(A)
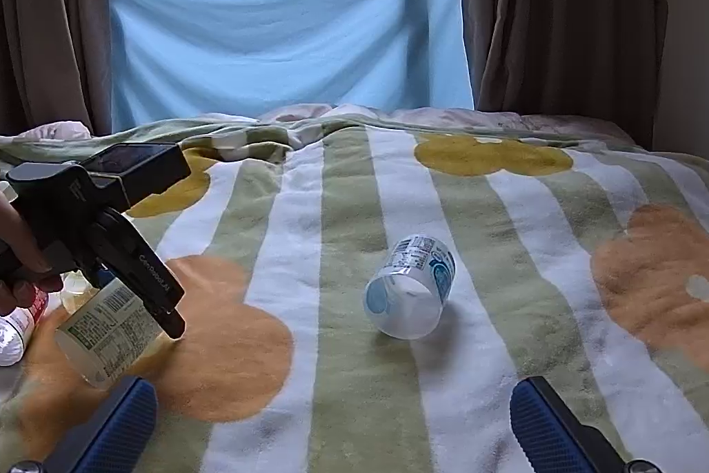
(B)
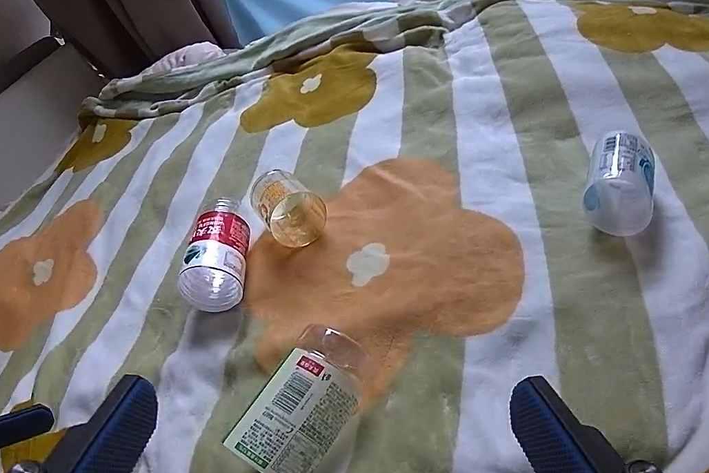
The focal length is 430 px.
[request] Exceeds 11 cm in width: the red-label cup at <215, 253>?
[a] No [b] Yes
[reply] [a]
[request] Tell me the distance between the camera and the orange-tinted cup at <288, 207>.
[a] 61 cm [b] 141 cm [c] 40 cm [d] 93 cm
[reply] [c]
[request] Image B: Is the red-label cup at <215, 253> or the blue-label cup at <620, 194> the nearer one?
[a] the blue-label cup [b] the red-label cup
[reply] [a]
